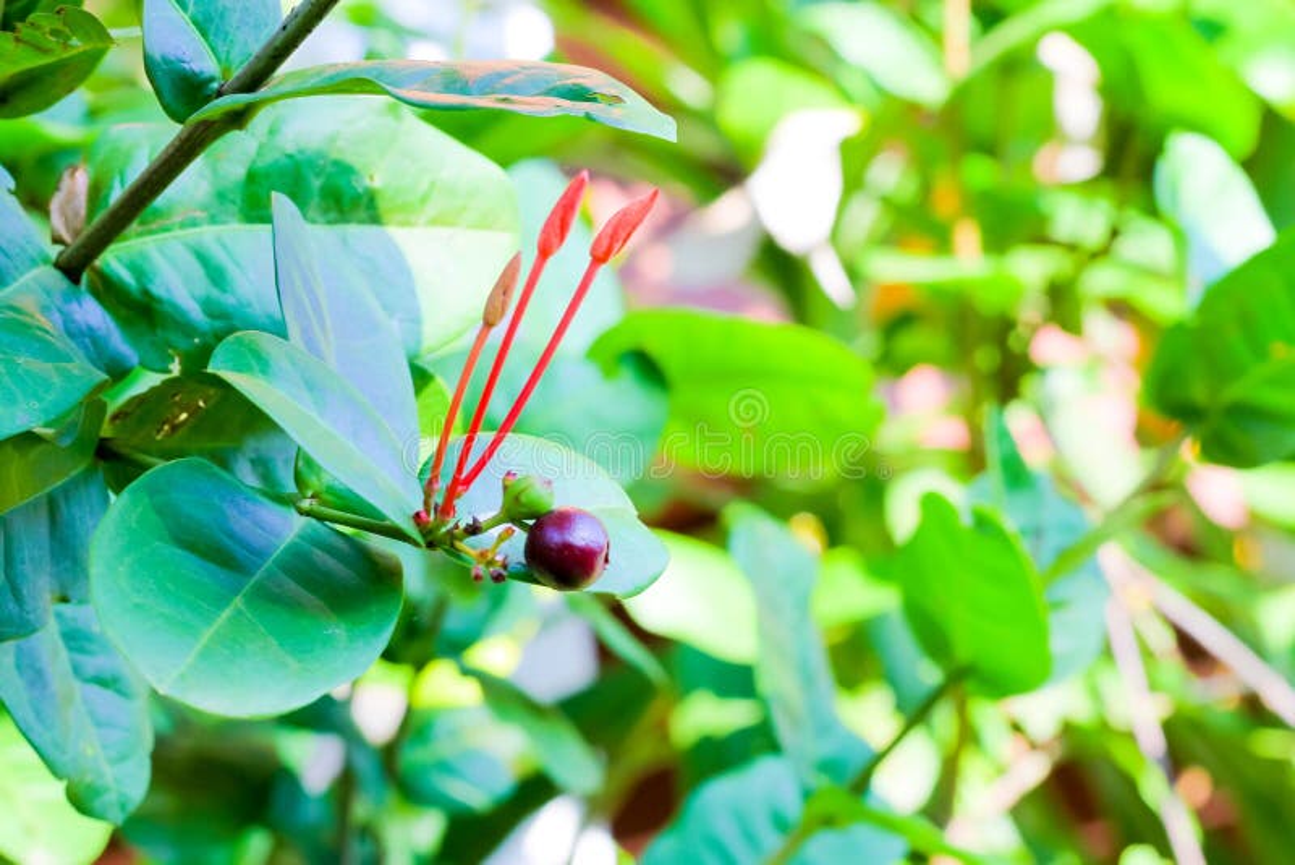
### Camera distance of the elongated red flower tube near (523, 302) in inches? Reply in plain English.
Close to 8.4 inches.

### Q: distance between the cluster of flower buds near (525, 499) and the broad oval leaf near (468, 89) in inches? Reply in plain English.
roughly 1.7 inches

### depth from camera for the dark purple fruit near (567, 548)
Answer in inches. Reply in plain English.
That's 8.0 inches.

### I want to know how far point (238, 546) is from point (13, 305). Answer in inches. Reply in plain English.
I'd say 1.5 inches.

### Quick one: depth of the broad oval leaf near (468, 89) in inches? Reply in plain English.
Looks like 7.8 inches.

